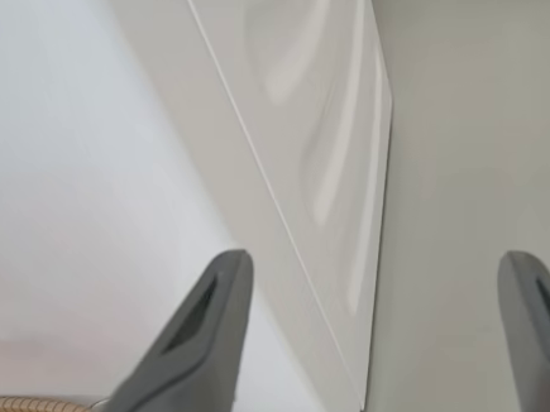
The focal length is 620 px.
The depth of the surface at <454, 205> is 621mm.
The segment joining the surface at <119, 239> and the surface at <97, 113> has a length of 71mm.
Taking depth into account, the surface at <498, 68> and the surface at <235, 292> are 752mm apart.
By my estimate, the surface at <498, 68> is 766mm from the camera.
The camera's distance to the surface at <97, 113> comes out to 233mm.
Of the surface at <235, 292> and the surface at <75, 403>, nearest the camera position is the surface at <235, 292>.
For the surface at <452, 330> versus the surface at <119, 239>, the deeper object is the surface at <452, 330>.
